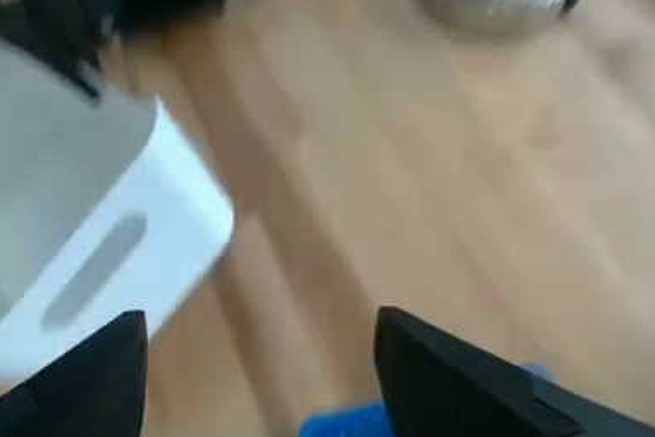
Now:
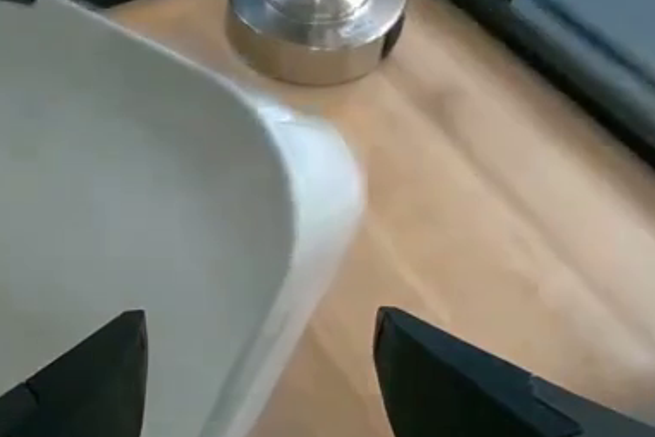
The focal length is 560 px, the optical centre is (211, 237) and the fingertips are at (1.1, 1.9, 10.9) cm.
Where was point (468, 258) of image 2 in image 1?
[634, 209]
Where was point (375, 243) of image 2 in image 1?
[539, 191]
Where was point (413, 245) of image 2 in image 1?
[577, 195]
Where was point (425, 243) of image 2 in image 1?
[591, 194]
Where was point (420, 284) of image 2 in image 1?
[580, 231]
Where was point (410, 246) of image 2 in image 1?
[574, 196]
